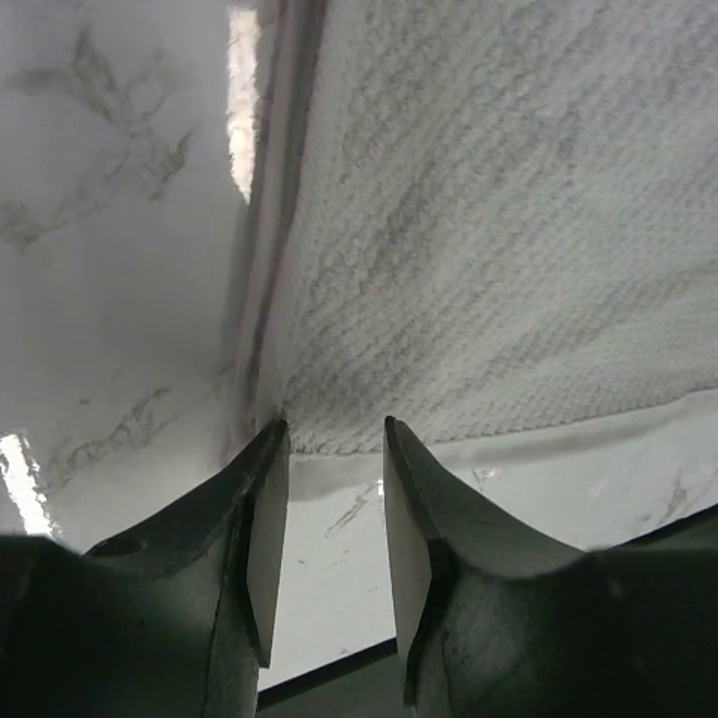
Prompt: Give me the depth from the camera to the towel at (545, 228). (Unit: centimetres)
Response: Approximately 15.8 cm

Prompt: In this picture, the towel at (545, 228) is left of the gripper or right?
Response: Right

